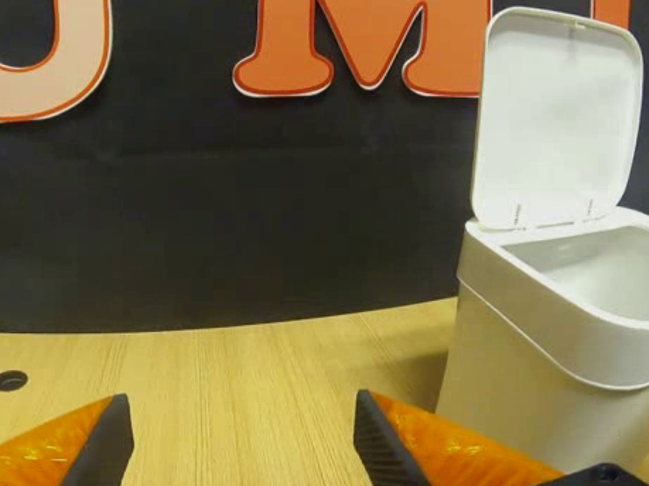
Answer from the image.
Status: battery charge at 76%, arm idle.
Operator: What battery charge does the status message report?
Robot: The battery charge is reported as 76%.
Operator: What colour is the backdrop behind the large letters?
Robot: Black
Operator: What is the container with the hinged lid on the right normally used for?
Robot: Holding rubbish
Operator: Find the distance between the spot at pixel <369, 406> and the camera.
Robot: The camera is 13.7 centimeters from the spot at pixel <369, 406>.
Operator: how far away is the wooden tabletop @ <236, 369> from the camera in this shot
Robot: About 60.0 centimeters.
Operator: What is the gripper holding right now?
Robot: Nothing
